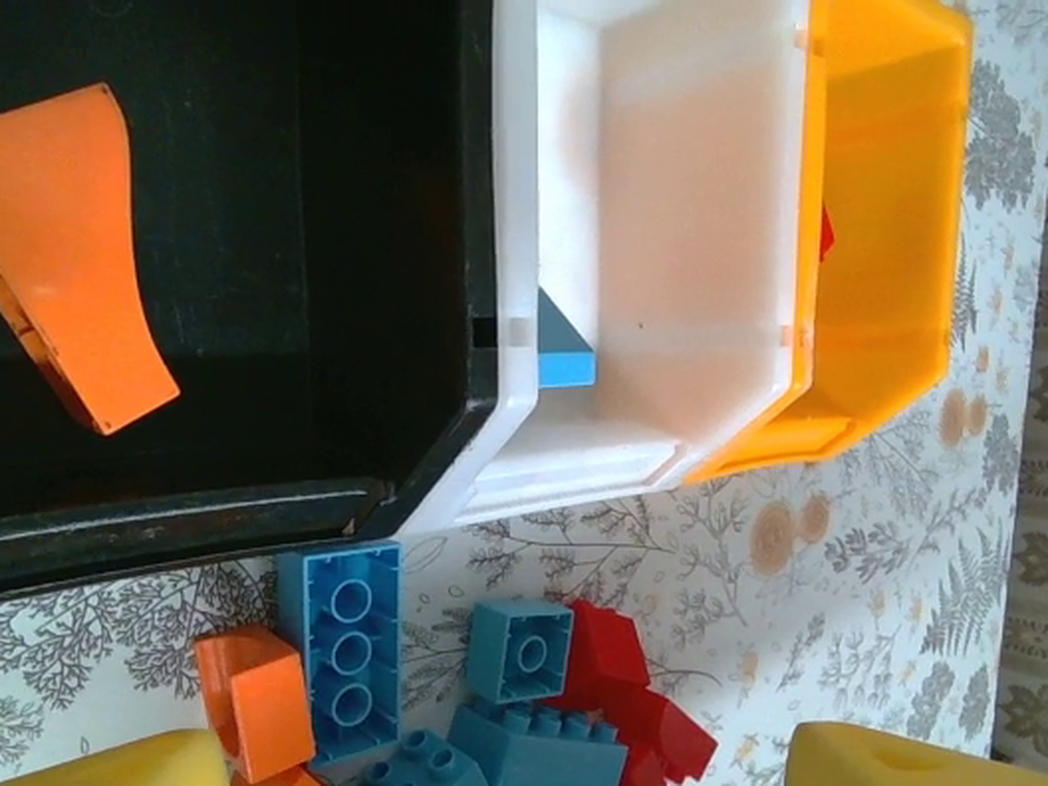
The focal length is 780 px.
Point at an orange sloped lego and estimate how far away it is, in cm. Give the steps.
Location: (52, 247)
Edge pixels: (6, 113), (107, 433)
Size in the image = √((107 − 6)² + (433 − 113)²) = 336 px
Physical size ≈ 6.5 cm
Distance = focal length × physical size ÷ size in the image = 780 × 6.5 ÷ 336 = 15.1 cm
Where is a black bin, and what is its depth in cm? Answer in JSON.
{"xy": [251, 298], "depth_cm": 21.5}
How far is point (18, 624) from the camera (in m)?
0.19
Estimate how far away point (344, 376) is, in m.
0.21
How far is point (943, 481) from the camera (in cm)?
52.1
